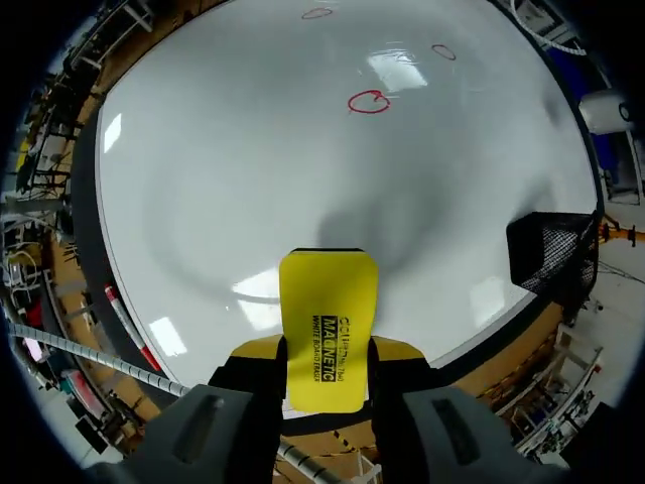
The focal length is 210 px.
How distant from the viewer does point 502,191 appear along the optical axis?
0.161 meters

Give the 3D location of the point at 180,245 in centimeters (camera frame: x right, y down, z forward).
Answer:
(-14.1, -0.1, 16.9)

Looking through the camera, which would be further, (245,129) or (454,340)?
(454,340)

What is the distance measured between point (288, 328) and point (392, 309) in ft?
0.361

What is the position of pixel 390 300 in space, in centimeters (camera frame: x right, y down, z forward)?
(5.4, 4.7, 17.4)

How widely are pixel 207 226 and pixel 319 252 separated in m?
0.128

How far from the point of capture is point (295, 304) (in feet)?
0.310

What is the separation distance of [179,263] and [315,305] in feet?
0.522

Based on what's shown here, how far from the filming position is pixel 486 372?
196 mm

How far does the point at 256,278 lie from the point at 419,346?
168 millimetres

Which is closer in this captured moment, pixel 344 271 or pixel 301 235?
pixel 344 271

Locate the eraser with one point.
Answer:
(328,327)

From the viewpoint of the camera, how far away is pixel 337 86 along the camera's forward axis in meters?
0.151

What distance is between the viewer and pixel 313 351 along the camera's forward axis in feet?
0.316

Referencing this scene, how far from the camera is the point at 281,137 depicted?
0.158 meters

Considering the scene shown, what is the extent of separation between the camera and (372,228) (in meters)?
0.166

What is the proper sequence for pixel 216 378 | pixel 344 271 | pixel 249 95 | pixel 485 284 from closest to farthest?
pixel 216 378
pixel 344 271
pixel 249 95
pixel 485 284

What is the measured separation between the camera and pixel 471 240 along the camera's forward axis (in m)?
0.167
